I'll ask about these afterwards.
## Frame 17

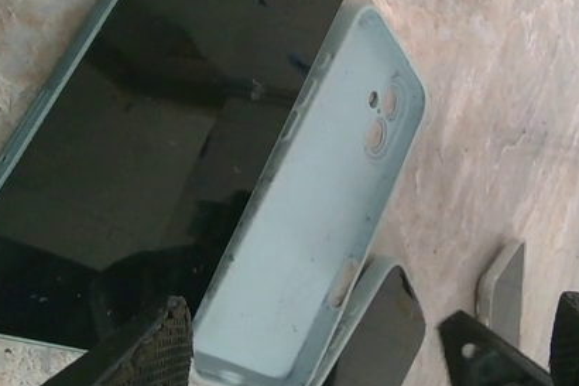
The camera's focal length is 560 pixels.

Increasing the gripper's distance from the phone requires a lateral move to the right.
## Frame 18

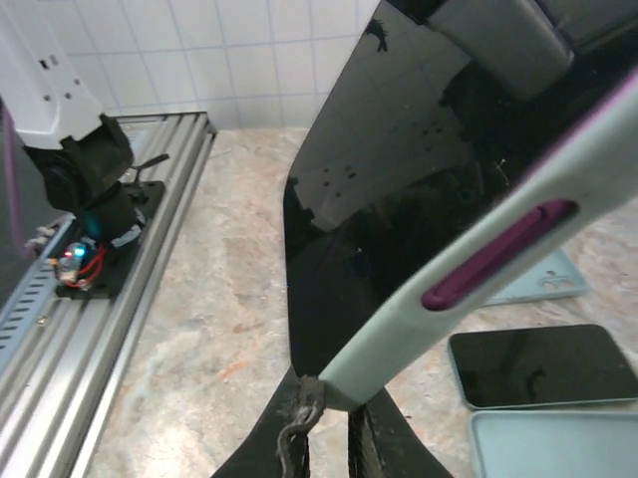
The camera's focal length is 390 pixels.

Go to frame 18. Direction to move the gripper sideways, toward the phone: right.
